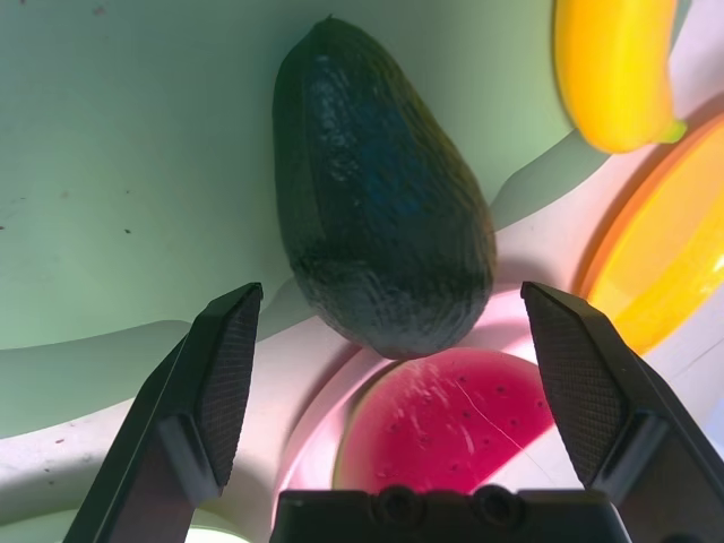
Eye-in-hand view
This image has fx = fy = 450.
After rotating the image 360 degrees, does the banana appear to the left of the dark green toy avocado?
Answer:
No
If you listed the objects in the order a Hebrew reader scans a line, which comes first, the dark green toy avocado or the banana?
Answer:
The banana
